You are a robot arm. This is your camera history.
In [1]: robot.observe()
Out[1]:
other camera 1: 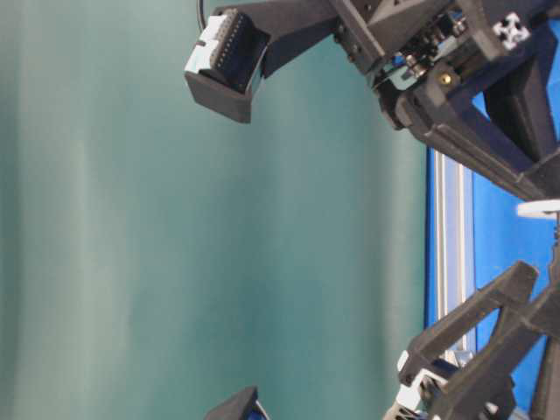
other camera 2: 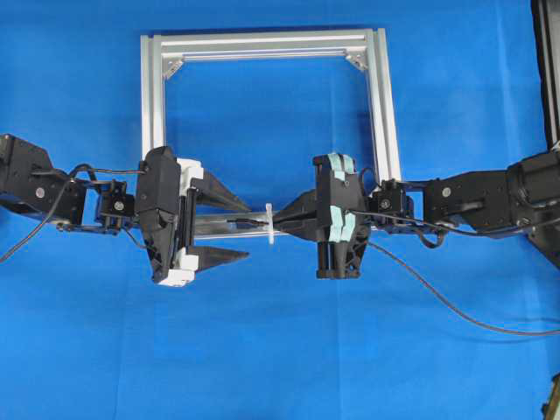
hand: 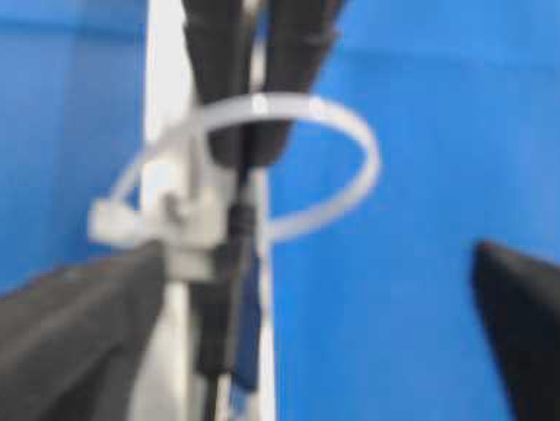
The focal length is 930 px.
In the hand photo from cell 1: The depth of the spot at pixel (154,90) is 235 mm.
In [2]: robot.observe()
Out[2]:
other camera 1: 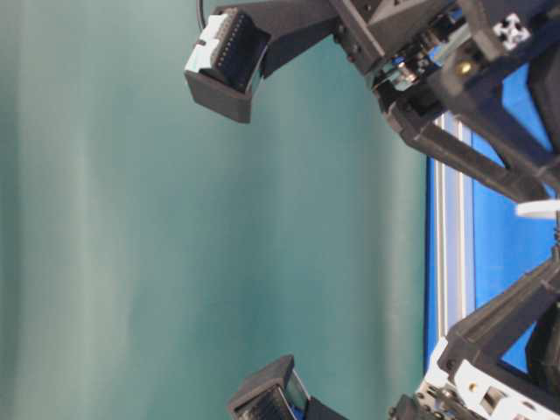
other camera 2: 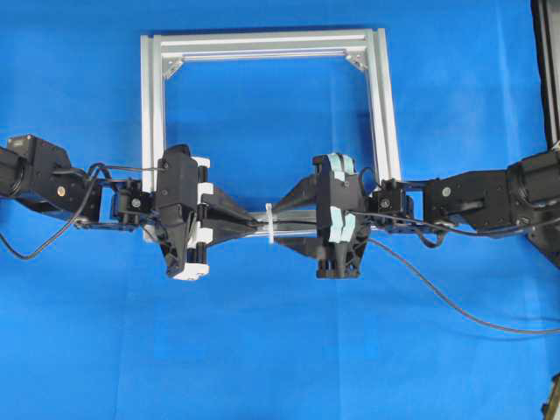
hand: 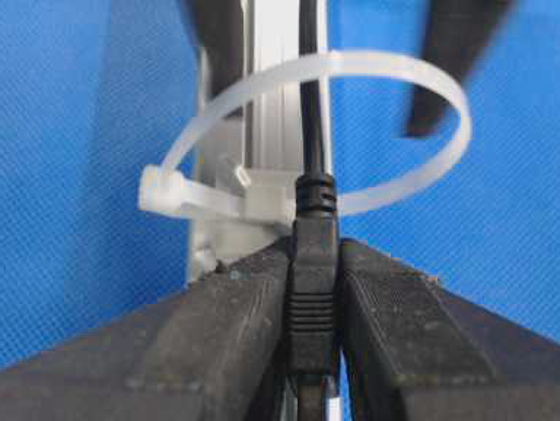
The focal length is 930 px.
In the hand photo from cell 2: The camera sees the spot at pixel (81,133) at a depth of 219 mm.
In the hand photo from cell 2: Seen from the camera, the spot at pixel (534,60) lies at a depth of 256 mm.
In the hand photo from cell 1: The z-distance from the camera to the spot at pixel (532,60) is 297 mm.
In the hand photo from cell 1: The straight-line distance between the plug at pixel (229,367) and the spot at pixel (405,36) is 167 mm.
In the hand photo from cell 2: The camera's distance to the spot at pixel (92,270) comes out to 201 mm.
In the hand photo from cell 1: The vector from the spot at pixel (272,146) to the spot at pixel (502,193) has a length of 104 mm.
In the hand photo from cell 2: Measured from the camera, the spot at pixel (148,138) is 220 mm away.
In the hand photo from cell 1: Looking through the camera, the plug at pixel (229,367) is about 158 mm away.
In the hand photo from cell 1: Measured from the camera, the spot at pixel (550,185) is 268 mm away.
